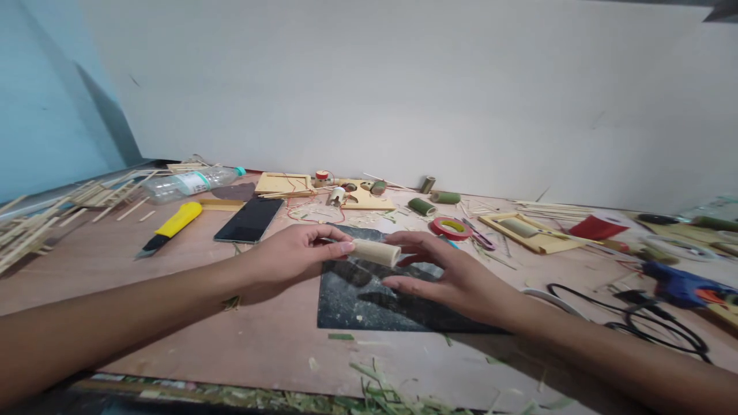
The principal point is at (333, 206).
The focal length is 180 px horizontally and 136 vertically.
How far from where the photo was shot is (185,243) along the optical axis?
290 mm

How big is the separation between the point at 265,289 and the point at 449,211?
17.88 inches

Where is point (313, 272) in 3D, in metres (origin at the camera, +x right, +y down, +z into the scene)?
(-0.028, 0.125, 0.259)

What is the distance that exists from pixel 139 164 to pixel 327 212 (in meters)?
0.641

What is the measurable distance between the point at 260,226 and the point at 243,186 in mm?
223

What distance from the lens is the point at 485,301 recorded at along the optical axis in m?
0.170

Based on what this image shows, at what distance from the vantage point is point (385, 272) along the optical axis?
267 mm

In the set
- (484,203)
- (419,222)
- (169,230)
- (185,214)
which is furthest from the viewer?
(484,203)

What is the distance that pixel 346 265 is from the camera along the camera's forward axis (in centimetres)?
27.5

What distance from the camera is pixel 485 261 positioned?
0.310 meters

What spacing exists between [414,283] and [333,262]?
11.9 cm

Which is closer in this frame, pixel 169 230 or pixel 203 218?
pixel 169 230

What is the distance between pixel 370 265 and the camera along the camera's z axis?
0.909ft

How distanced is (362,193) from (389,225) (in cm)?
14.4

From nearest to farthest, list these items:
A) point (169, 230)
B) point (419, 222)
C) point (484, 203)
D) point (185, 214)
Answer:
point (169, 230), point (185, 214), point (419, 222), point (484, 203)

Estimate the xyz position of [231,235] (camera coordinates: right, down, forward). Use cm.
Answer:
(-17.0, 6.5, 30.4)

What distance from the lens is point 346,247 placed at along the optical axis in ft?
0.731

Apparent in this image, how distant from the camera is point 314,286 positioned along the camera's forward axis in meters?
0.241

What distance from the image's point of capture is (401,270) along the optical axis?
275mm

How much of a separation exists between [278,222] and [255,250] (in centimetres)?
17.2

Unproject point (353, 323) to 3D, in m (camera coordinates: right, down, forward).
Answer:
(0.022, 0.173, 0.202)
